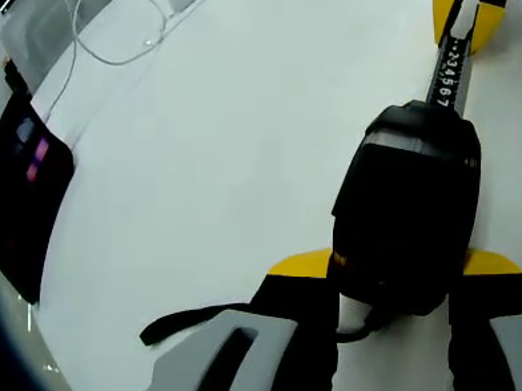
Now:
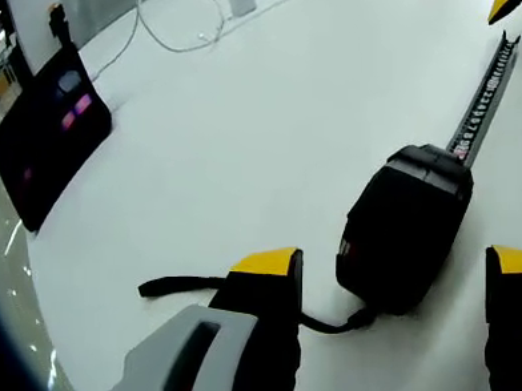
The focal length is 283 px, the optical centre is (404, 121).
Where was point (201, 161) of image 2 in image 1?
[165, 177]
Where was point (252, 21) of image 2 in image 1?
[194, 13]
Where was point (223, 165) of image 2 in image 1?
[187, 175]
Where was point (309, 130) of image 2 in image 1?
[271, 115]
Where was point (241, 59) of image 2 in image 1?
[188, 54]
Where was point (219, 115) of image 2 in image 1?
[173, 120]
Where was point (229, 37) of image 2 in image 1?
[173, 35]
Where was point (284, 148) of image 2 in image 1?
[247, 140]
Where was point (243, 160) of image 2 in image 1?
[207, 164]
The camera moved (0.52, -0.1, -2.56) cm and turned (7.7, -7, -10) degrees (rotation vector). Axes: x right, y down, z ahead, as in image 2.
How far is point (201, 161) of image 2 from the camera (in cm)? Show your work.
In image 1: (165, 177)
Lens distortion: too large to triangulate
Estimated depth ≈ 21.3 cm
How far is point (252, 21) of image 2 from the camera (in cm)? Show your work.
In image 1: (194, 13)
Lens distortion: too large to triangulate
Estimated depth ≈ 39.5 cm
